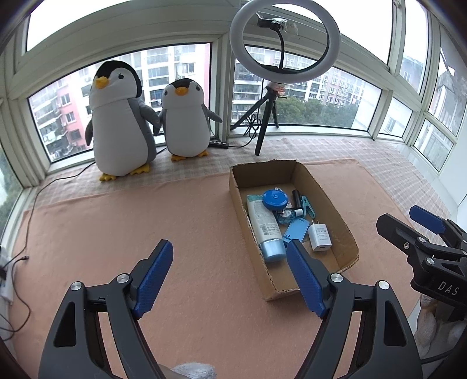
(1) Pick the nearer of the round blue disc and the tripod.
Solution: round blue disc
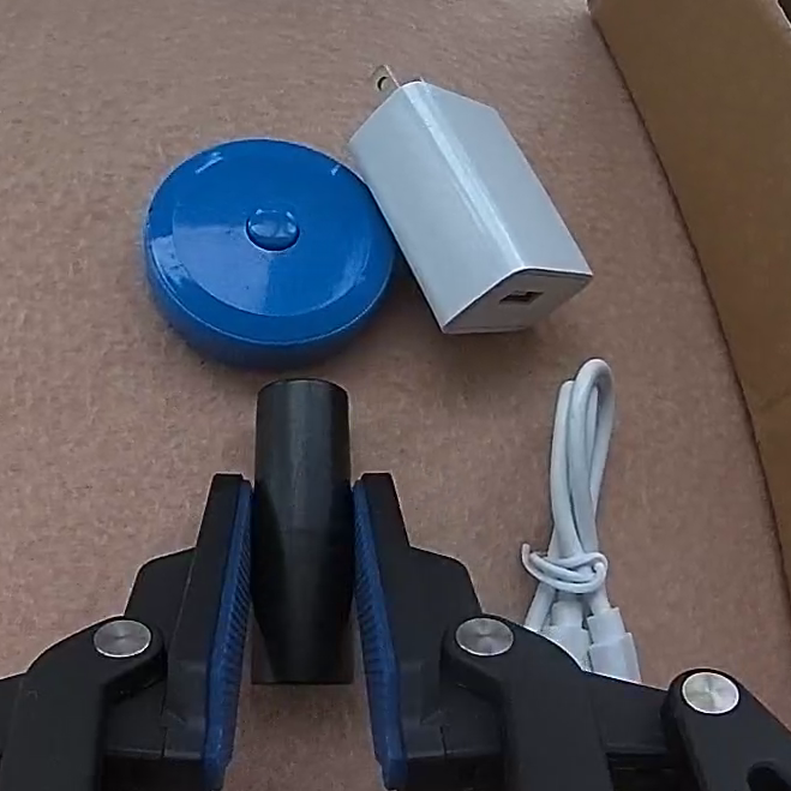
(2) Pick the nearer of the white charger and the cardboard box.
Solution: white charger
